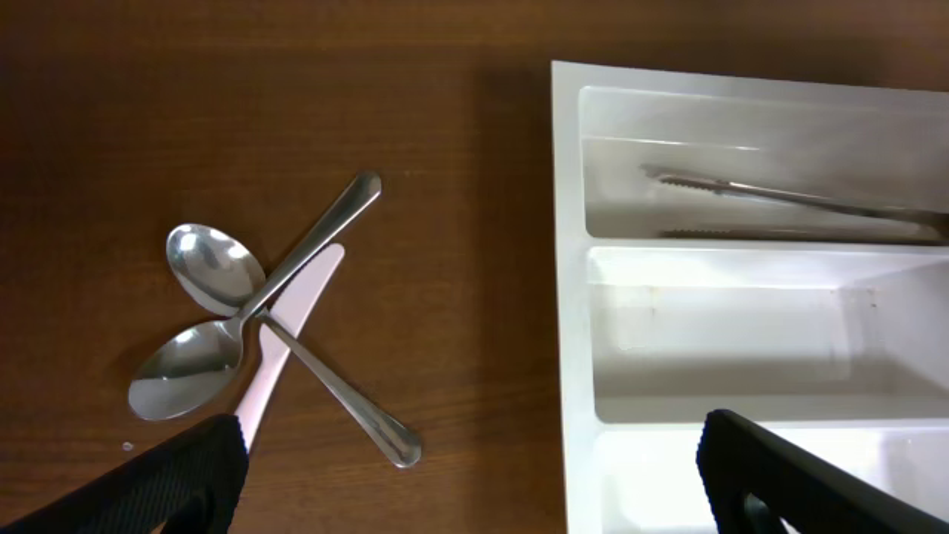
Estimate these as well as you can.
depth reading for the metal utensil located at <189, 370> = 26.6 cm
the white container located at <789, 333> distance along gripper axis = 20.3 cm
TCP lateral offset to the white container = 21.4 cm to the right
the metal utensil located at <189, 370> L-R distance from jaws = 16.0 cm to the left
